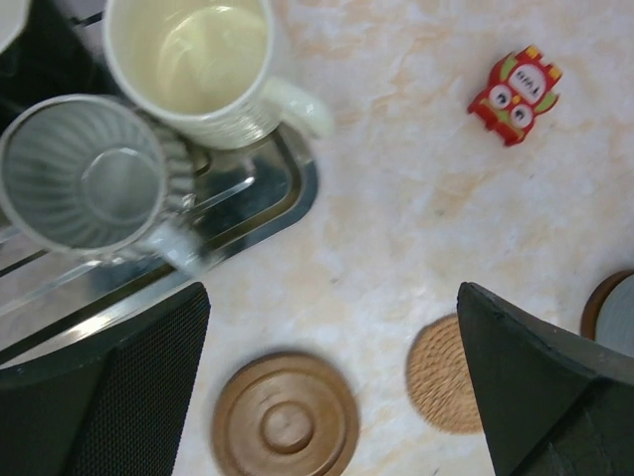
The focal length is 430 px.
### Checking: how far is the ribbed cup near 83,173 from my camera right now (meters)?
0.299 m

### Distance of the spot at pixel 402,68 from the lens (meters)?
0.336 m

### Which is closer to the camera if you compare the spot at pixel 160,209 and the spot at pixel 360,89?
The spot at pixel 160,209

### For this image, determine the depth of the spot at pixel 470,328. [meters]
0.133 m

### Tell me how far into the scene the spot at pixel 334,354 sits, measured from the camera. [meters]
0.330 m

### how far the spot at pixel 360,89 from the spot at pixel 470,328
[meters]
0.245 m

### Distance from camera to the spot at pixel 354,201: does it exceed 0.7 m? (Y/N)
N

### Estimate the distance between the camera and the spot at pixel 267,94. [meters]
0.239 m

